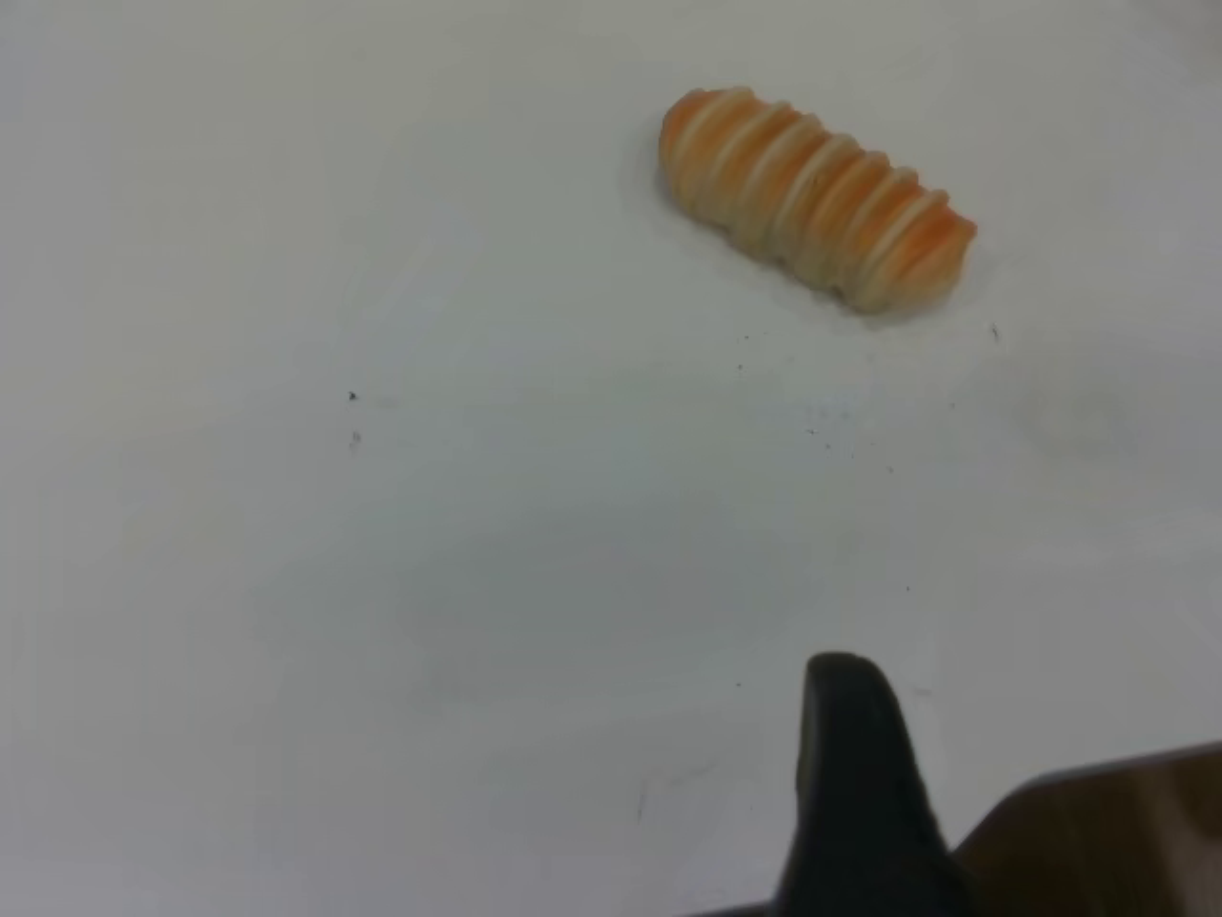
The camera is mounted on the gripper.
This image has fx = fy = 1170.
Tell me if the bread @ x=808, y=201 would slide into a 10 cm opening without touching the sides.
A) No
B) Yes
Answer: B
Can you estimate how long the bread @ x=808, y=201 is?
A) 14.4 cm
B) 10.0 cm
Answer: A
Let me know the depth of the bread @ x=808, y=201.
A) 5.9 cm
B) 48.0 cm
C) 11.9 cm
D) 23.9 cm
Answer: B
